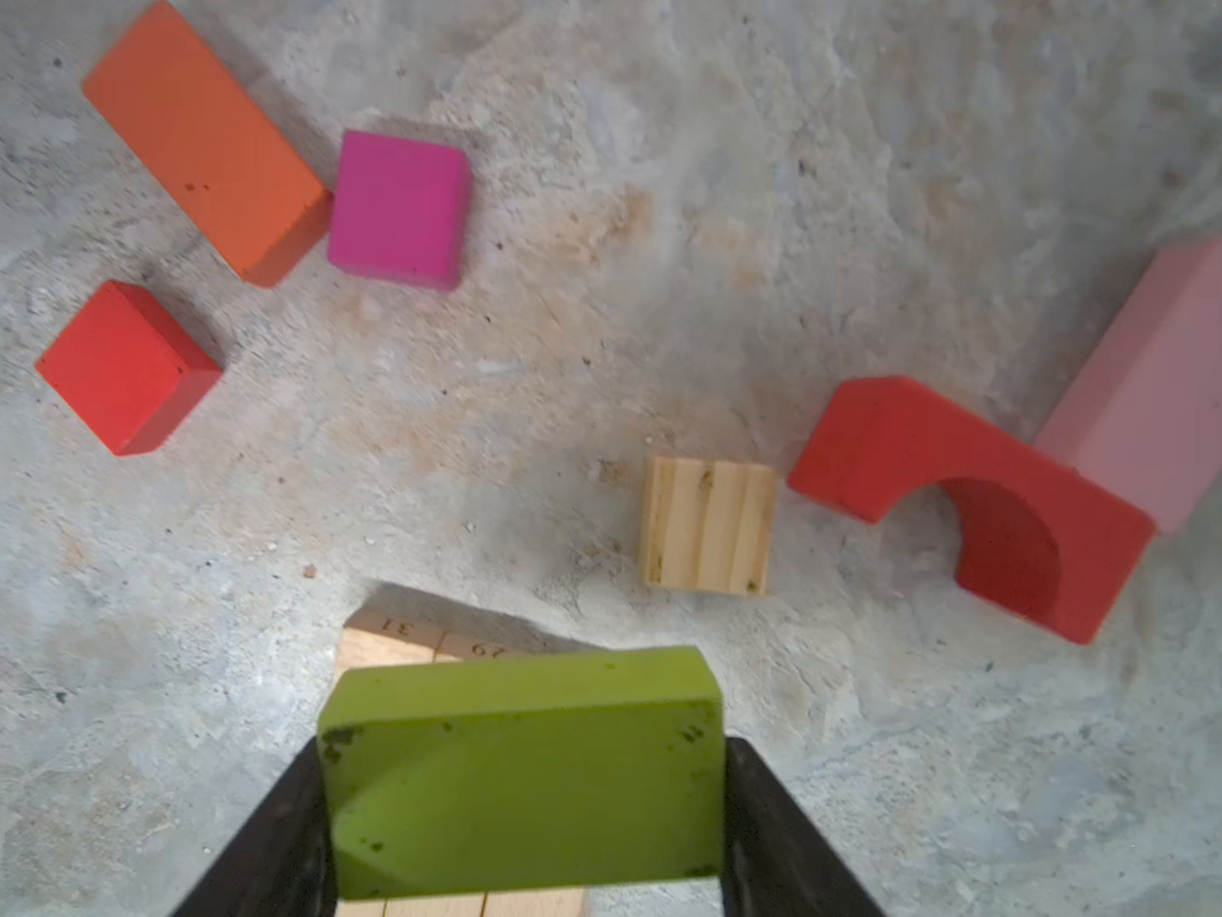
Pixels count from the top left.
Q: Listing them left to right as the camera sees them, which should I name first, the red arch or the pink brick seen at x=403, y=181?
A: the pink brick
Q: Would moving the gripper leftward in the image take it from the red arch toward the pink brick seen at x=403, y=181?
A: yes
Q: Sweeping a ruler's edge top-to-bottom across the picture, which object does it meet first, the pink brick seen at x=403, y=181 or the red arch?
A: the pink brick
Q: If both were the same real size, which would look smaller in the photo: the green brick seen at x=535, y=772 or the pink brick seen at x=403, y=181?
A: the pink brick
